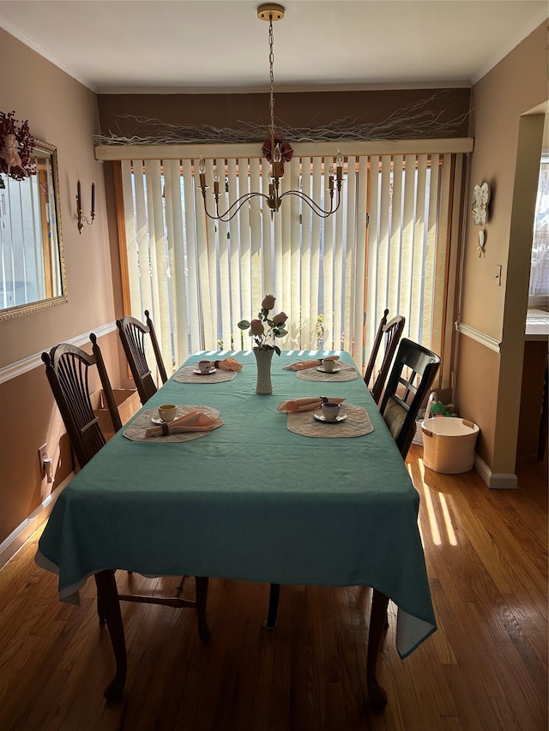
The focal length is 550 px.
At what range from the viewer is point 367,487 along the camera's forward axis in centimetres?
155

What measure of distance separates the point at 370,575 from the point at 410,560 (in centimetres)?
12

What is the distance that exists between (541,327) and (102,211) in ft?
10.4

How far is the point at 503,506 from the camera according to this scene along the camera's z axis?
3.12 metres

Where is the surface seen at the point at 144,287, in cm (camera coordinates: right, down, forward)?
(-99, -59, 418)

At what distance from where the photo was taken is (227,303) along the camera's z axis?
4.17m

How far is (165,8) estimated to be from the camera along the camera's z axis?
2.53m

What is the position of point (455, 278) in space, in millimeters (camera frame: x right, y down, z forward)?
(1324, -642, 4035)

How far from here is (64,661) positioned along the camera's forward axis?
1.97 meters

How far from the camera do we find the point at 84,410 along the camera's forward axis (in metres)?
2.13

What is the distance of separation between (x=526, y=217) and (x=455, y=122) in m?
1.18

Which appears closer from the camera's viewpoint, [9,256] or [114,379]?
[9,256]

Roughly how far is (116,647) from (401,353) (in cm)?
160

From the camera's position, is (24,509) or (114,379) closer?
(24,509)

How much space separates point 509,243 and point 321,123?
1.62 m

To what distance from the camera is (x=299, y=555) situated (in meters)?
1.55

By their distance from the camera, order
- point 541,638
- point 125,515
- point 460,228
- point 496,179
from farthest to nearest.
point 460,228
point 496,179
point 541,638
point 125,515

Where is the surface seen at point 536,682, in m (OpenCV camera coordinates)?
(0.89, 1.08, 1.88)

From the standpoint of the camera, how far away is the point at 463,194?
154 inches

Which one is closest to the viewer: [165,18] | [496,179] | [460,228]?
[165,18]

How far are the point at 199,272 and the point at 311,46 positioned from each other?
1.70 metres

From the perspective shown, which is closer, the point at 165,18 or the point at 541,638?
the point at 541,638

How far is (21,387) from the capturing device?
2.80 m
